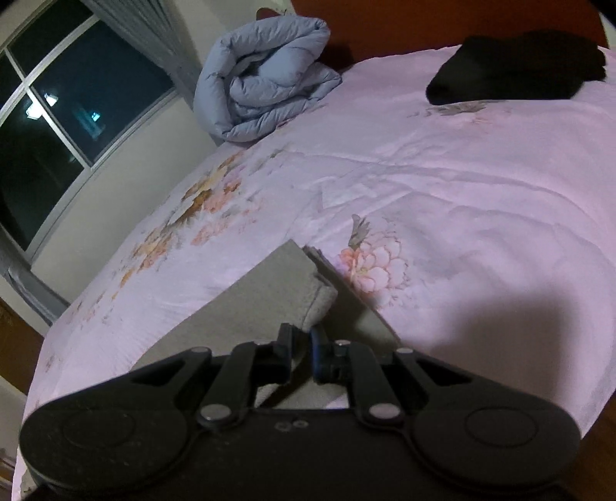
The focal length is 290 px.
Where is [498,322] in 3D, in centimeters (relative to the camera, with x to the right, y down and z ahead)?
(11.7, 3.4, 14.3)

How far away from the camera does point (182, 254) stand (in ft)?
1.54

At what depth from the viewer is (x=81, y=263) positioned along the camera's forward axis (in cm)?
149.9

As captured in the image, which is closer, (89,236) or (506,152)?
(506,152)

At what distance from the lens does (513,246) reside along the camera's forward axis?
0.16 meters

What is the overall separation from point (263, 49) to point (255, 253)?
2.283 feet

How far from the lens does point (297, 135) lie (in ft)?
1.94

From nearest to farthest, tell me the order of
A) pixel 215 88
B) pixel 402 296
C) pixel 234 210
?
pixel 402 296, pixel 234 210, pixel 215 88

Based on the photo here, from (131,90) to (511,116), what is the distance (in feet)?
6.42

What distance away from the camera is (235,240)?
14.85 inches

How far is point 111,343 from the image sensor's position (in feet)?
1.34

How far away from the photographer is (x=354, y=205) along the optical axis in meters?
0.28

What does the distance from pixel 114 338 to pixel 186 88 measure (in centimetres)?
153.5

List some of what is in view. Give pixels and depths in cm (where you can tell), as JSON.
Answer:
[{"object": "pants", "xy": [269, 292]}, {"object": "window", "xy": [57, 127]}, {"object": "folded black garment", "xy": [516, 69]}, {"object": "sheet", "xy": [462, 192], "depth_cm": 21.1}, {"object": "rolled light-blue duvet", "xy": [266, 80], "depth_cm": 69.2}]

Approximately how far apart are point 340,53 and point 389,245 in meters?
0.93

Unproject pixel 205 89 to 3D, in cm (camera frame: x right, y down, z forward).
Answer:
(-26.8, -47.3, 63.7)

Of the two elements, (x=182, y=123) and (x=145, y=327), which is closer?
(x=145, y=327)

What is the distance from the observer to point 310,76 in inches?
28.65
